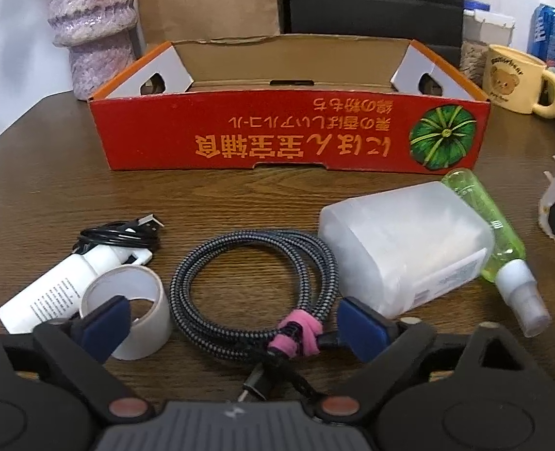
**From where this photo was taken, how far away is the surface at (183, 128)?**
27 cm.

**Find the distance between the surface at (260, 371) and the camera.**
14 cm.

**Given 40 cm, is the surface at (237, 114) nearer the camera than that? (Y/N)**
Y.

**Give me the depth of the surface at (502, 85).**
42 cm.

